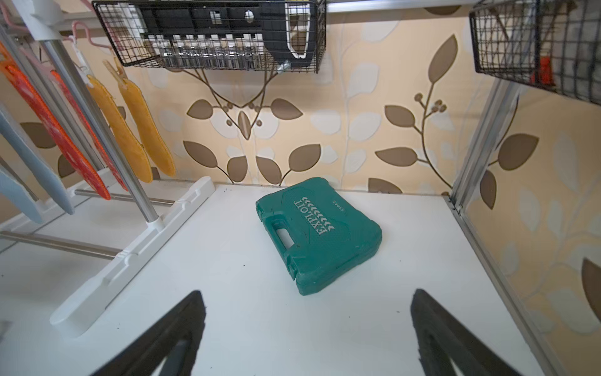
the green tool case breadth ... 183 mm
